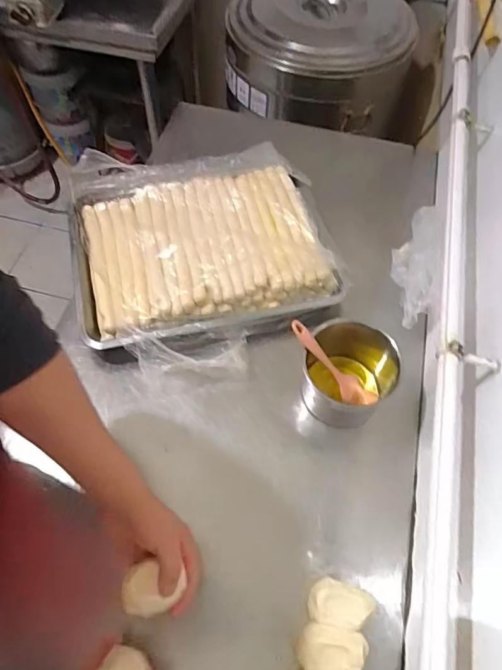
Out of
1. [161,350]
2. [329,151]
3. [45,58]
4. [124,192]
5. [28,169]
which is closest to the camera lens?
[161,350]

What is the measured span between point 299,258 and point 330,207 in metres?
0.543

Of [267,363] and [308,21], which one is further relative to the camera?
[308,21]

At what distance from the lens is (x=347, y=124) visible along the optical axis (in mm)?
1187

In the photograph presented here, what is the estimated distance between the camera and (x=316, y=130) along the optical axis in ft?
3.545

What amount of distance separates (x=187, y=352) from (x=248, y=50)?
85.2 centimetres

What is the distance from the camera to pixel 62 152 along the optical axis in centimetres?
184.6

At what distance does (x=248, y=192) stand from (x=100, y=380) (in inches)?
16.33

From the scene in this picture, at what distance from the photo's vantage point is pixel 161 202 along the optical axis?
2.695 feet

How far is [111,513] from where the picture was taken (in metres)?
0.479

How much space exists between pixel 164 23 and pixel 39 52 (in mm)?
720

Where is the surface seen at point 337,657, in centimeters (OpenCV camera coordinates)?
(9.7, 36.2, 51.5)

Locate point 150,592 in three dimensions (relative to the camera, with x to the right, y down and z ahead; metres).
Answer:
(-0.103, 0.263, 0.470)

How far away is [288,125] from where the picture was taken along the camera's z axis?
1095 millimetres

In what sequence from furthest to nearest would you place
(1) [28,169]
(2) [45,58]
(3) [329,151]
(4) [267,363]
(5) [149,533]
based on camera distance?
1. (1) [28,169]
2. (2) [45,58]
3. (3) [329,151]
4. (4) [267,363]
5. (5) [149,533]

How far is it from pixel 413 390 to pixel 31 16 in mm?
1320

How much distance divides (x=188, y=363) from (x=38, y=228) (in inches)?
62.65

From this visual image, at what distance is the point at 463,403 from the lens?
50.1 centimetres

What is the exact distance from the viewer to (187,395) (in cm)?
70.7

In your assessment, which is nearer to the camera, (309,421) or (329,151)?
(309,421)

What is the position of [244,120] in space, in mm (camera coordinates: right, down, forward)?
(-16, -516, 1106)

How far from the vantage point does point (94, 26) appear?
107.7 cm

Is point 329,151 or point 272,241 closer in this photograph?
point 272,241
